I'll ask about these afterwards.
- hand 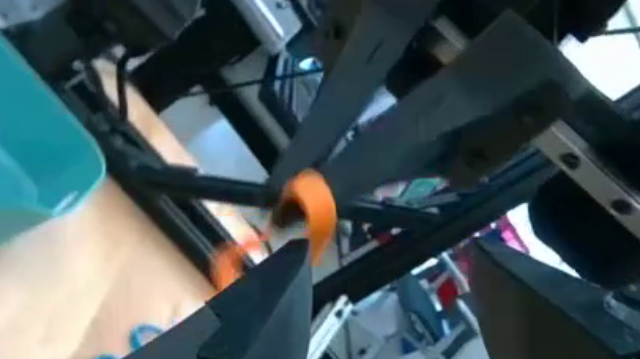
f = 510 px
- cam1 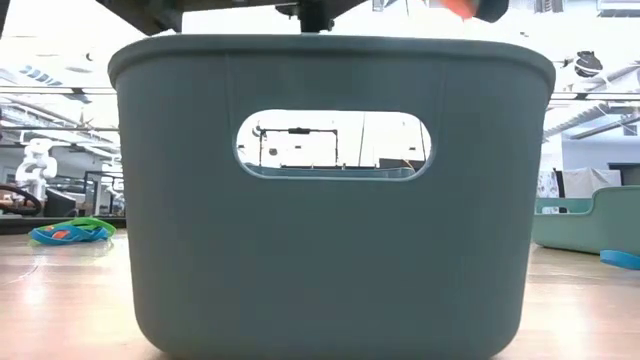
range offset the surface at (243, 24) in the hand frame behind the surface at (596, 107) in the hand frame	624 mm.
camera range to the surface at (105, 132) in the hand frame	480 mm.
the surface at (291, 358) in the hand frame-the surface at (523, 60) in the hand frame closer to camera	The surface at (291, 358) in the hand frame.
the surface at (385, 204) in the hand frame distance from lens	518 mm.
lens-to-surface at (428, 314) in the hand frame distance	3146 mm.
